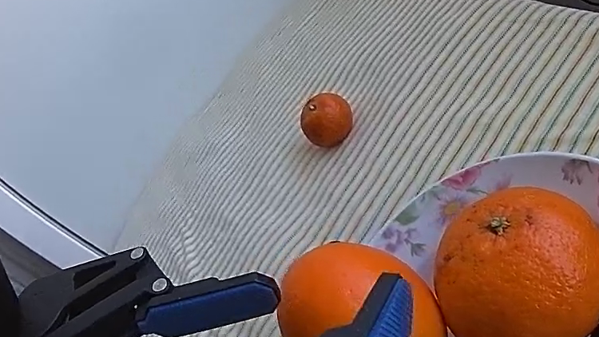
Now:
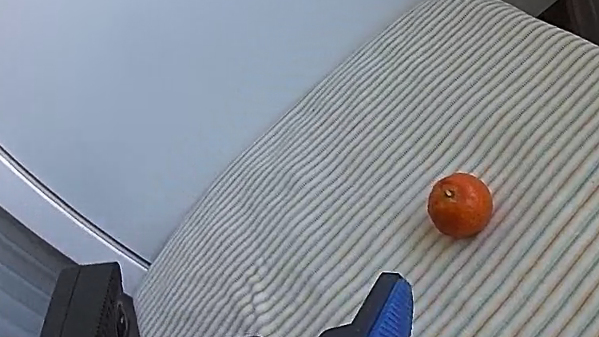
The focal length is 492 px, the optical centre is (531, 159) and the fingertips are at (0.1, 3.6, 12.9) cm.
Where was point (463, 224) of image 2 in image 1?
[326, 130]
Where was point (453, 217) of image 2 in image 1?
[317, 126]
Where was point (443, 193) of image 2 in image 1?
[308, 109]
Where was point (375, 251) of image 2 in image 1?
[269, 177]
